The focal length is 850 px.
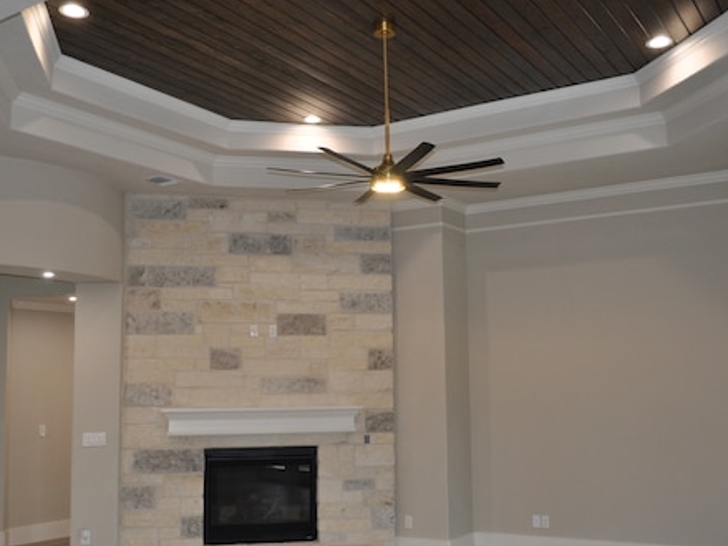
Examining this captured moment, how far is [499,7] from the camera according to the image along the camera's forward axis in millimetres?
5064

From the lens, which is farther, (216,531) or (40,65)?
(216,531)

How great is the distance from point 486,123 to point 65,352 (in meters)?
5.34

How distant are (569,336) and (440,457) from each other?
1626 mm

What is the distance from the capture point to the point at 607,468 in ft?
24.5

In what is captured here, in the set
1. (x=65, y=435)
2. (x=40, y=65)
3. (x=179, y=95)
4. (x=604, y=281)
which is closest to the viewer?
(x=40, y=65)

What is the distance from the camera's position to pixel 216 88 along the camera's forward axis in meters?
6.33

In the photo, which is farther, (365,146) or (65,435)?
(65,435)

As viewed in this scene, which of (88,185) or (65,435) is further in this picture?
(65,435)

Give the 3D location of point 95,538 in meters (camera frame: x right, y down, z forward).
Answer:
(-2.29, 2.26, 7.23)

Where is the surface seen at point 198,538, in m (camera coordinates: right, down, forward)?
(-1.44, 2.31, 7.39)

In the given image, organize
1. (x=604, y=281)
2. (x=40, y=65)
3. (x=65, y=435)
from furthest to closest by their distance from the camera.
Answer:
(x=65, y=435) → (x=604, y=281) → (x=40, y=65)

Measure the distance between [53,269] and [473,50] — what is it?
3665mm

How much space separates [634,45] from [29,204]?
4600 millimetres

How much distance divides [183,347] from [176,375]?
0.84 feet

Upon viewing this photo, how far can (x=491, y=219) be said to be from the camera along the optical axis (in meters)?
8.34

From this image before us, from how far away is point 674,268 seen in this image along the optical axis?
24.2ft

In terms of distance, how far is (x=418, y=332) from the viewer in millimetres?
8059

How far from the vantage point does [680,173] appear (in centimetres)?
721

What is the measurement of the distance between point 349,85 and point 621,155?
223 cm

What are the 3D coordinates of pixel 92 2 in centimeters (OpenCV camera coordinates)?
(-156, -155, 489)

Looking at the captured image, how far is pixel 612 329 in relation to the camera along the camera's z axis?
760 centimetres

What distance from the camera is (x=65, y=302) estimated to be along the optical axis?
9.14 m
